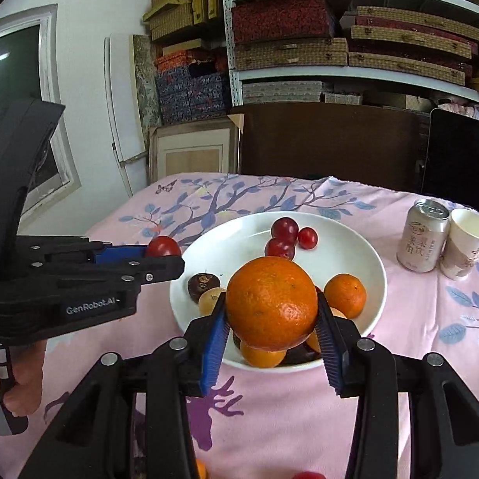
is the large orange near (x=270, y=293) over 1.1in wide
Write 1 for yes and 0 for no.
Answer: 1
